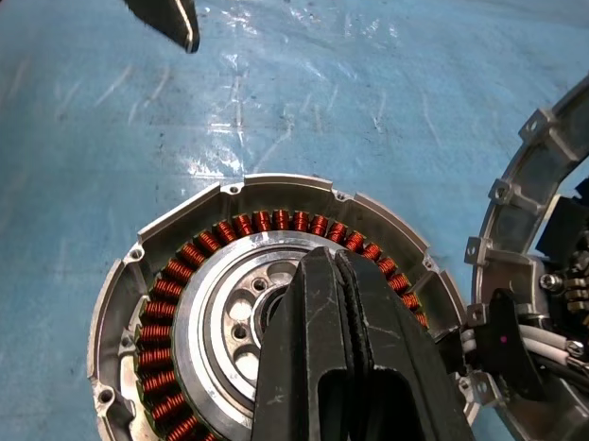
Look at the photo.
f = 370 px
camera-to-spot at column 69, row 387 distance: 10.1 cm.
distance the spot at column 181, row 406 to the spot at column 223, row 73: 16.8 cm.
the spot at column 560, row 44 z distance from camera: 33.4 cm.
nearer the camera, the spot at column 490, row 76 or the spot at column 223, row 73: The spot at column 223, row 73.
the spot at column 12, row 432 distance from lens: 9.1 cm.
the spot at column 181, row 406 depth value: 8.9 cm.
